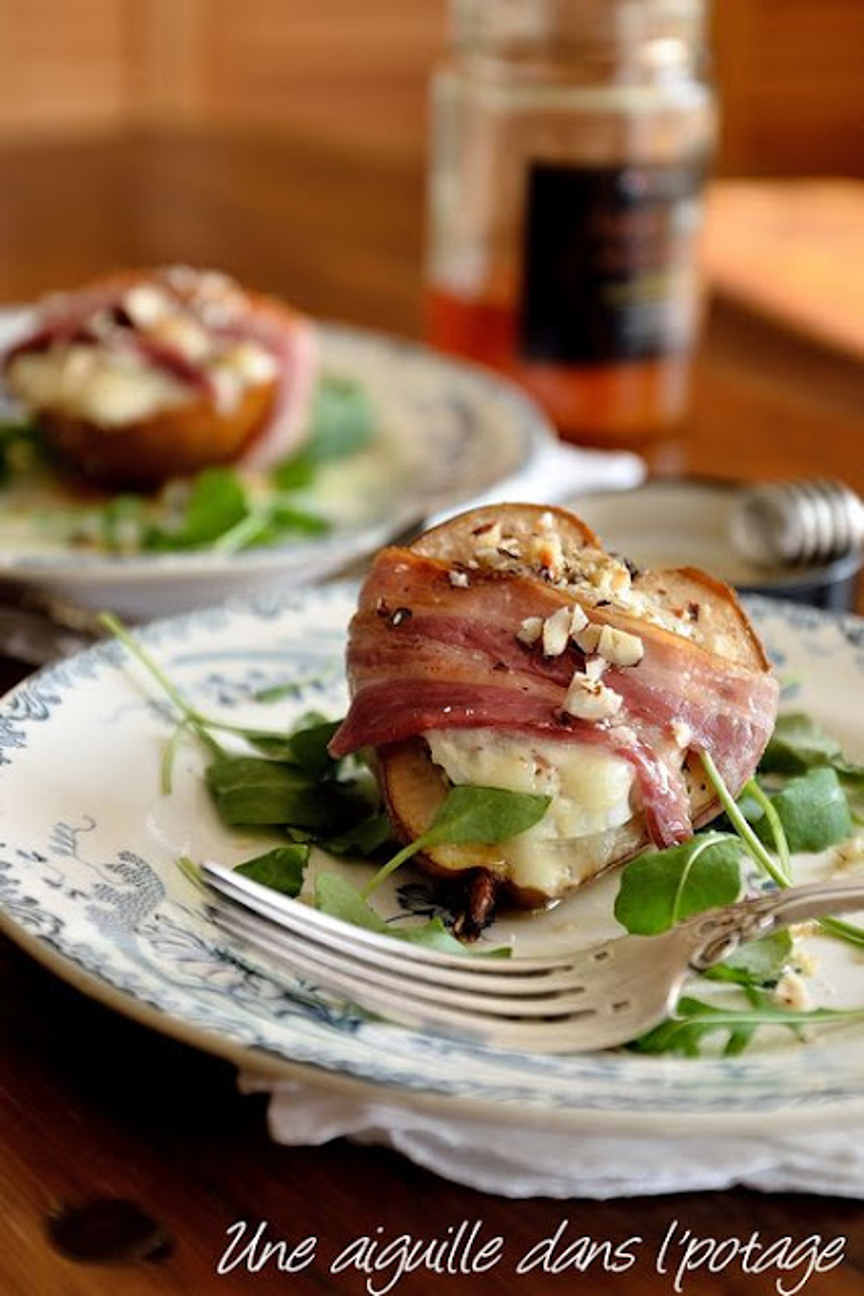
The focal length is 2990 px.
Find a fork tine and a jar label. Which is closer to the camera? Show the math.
Fork tine: pixel (418, 1004), depth ≈ 43.5 cm
Jar label: pixel (609, 260), depth ≈ 80.7 cm
Compare the depths: 43.5 < 80.7
Answer: fork tine
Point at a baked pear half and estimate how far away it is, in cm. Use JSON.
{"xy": [552, 694], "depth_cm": 46.9}
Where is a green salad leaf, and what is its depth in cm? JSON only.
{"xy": [810, 812], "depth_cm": 50.0}
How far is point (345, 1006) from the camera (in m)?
0.437
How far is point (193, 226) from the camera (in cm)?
105.9
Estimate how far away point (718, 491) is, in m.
0.696
